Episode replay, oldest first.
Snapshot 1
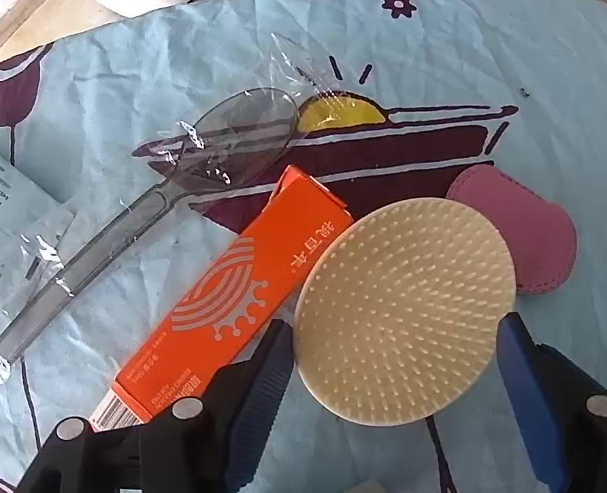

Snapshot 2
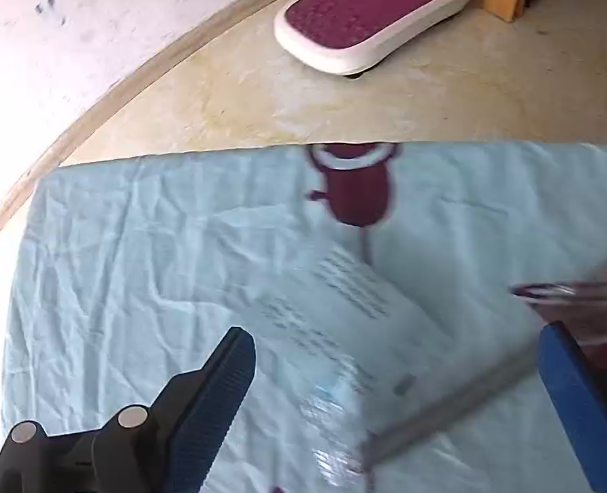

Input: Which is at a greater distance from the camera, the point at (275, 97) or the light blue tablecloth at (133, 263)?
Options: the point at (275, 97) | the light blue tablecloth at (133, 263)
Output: the point at (275, 97)
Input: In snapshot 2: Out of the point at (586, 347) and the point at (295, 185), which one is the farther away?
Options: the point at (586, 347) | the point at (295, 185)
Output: the point at (295, 185)
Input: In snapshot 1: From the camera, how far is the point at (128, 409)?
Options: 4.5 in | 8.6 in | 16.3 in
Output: 4.5 in
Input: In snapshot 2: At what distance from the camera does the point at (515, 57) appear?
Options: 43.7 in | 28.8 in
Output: 43.7 in
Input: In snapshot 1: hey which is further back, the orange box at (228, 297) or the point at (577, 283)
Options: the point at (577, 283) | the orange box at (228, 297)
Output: the point at (577, 283)
